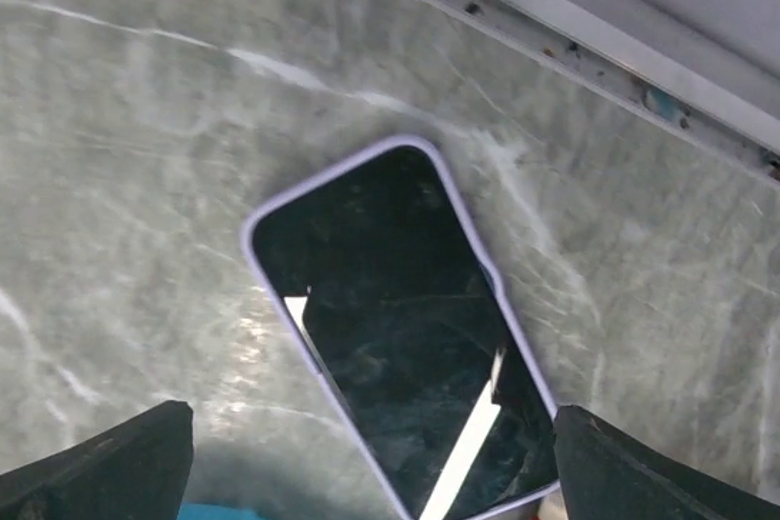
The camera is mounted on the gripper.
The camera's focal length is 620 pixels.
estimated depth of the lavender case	0.228 m
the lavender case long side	0.151 m
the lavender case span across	0.076 m
